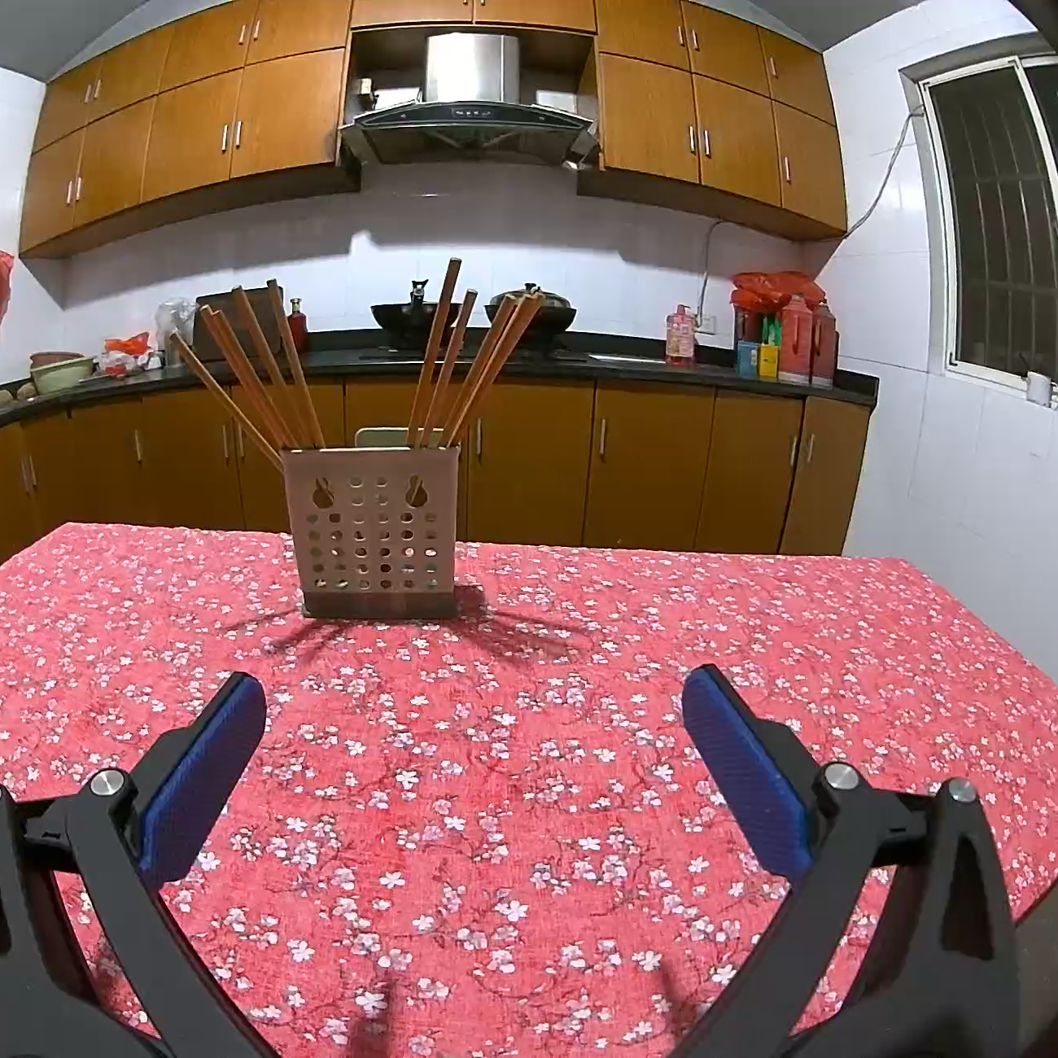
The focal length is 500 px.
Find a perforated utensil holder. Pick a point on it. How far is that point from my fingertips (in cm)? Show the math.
Where the fingertips would meet: pixel (479, 667), depth ≈ 12.9 cm
Perforated utensil holder: pixel (374, 516), depth ≈ 37.2 cm
Ahead = object depth - fingertip depth = 37.2 - 12.9 = 24.3 cm
Right of the fingertips ≈ -7.6 cm
Down from the fingertips ≈ -4.6 cm
Straight-line distance = √(ahead² + right² + down²) = √(24.3² + (-7.6)² + (-4.6)²) = 25.9 cm
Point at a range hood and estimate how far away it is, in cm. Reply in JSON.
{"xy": [474, 111], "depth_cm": 121.9}
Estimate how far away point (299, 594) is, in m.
0.434
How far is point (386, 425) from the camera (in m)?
1.490
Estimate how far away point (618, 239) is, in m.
1.773
